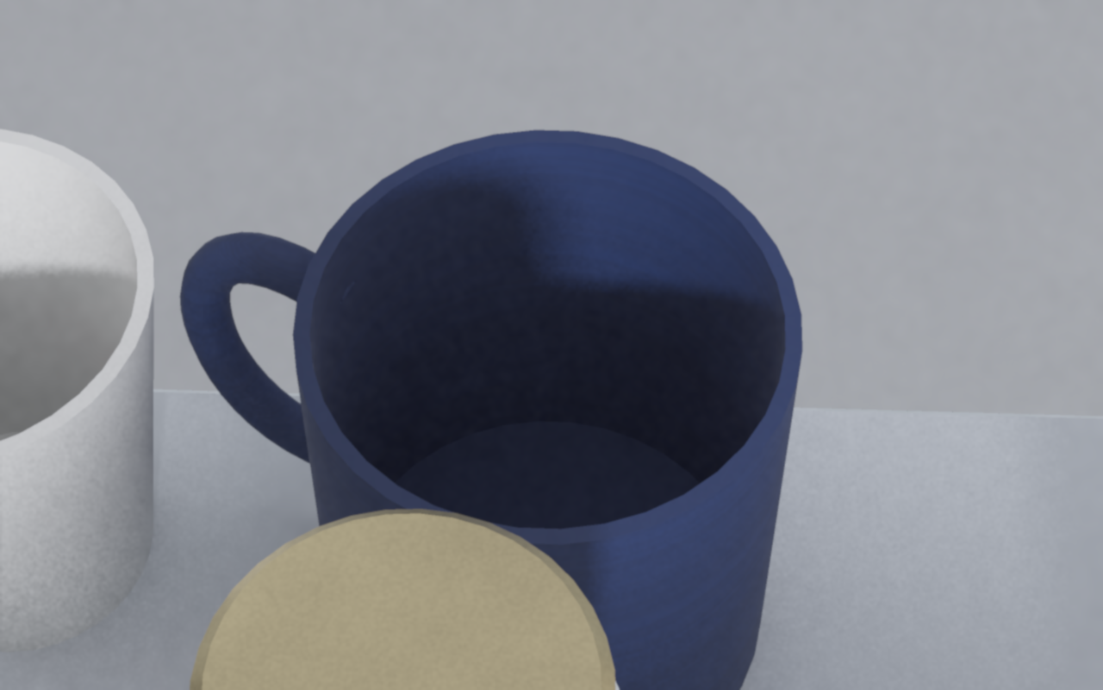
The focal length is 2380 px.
Camera-wise, the mug at <544, 375> or the surface at <400, 558>, which is closer?
the surface at <400, 558>
Camera distance of the surface at <756, 618>, in cm?
approximately 47.3 cm
the surface at <878, 540> vs the surface at <351, 208>, which is further away
the surface at <878, 540>
Give me the difference in range between the surface at <180, 90> and the surface at <34, 426>, the first being farther. In cm, please.
approximately 107.0 cm
I want to know how far the surface at <456, 76> is from the camera. In cm, please.
approximately 149.8 cm
How far from the surface at <756, 618> is the surface at <34, 426>, in cm?
approximately 14.8 cm
